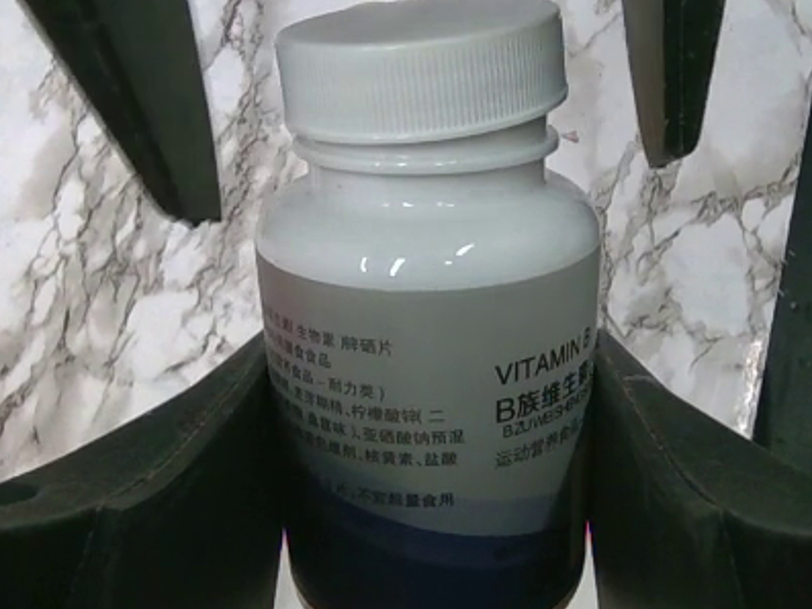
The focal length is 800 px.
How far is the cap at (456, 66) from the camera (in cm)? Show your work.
Real size ≈ 3.6 cm
Edges: (283, 83), (562, 57)
Size in pixels = √((562 - 283)² + (83 - 57)²) = 280 px
Distance = focal length · real size / size in pixels = 800 · 3.6 / 280 = 10.3 cm
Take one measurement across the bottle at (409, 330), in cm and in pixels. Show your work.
Real size ≈ 4.6 cm
Edges: (264, 330), (596, 330)
Size in pixels = 596 - 264 = 332 px
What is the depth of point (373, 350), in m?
0.099
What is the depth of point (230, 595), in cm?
10.3
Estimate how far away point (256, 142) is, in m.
0.400
